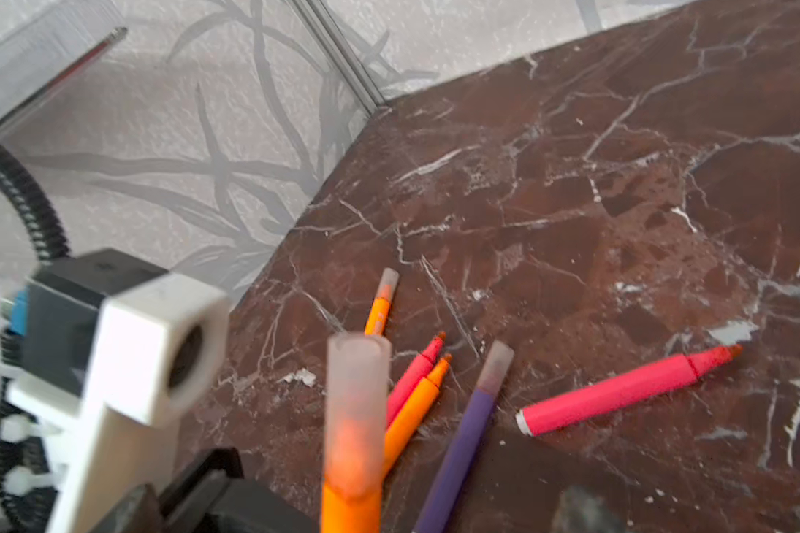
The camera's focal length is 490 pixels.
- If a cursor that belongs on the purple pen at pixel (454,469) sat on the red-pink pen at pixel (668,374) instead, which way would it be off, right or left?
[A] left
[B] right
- [B]
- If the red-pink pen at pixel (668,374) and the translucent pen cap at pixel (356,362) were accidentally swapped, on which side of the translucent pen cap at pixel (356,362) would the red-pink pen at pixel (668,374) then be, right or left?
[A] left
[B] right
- [A]
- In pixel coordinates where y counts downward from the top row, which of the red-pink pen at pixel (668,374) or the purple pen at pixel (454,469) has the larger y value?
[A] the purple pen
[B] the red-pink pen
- [A]
